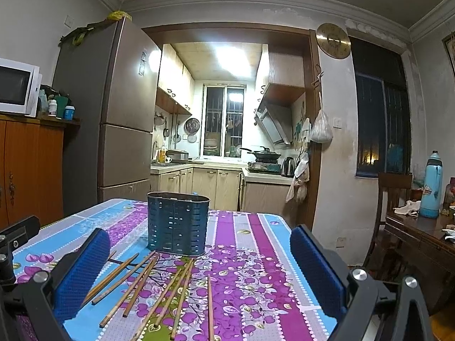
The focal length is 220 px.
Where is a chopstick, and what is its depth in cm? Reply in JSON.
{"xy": [119, 282], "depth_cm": 35.2}
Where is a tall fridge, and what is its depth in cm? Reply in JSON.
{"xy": [107, 74], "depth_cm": 108.1}
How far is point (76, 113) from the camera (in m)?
1.15
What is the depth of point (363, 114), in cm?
148.1
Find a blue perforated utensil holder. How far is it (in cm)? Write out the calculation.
Location: (176, 217)
Endpoints: (147, 221), (206, 226)
Size in the image = √((206 - 147)² + (226 - 221)²) = 59 px
Actual size ≈ 14.3 cm
Distance = focal length · actual size / size in the image = 220 · 14.3 / 59 = 53.3 cm
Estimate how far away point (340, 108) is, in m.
1.46
